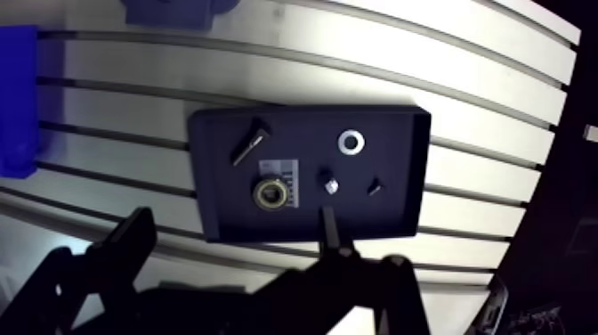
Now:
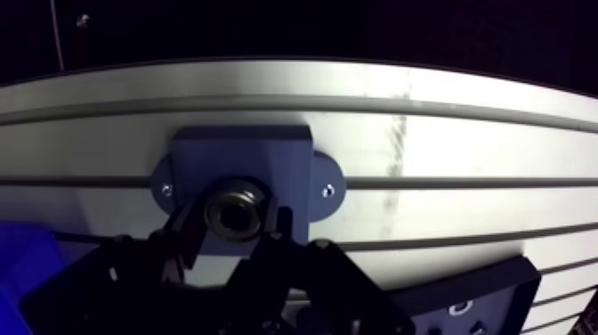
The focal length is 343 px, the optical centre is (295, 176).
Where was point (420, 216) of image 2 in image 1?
[303, 29]
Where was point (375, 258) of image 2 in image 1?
[263, 67]
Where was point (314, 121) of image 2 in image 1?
out of view
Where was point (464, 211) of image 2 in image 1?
[344, 35]
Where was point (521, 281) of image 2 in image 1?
[405, 111]
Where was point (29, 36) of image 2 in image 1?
out of view
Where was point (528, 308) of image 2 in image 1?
[424, 162]
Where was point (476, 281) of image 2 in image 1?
[360, 108]
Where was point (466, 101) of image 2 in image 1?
out of view
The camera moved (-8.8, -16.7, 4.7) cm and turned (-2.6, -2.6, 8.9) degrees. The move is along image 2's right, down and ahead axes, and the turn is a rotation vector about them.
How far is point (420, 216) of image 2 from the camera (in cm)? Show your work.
Match in image 1: (303, 29)
Lens distortion: too large to triangulate
Depth by eye ~ 22.3 cm
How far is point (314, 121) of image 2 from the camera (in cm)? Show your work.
Match in image 1: out of view, so can't triangulate
Depth by eye ~ 19.2 cm
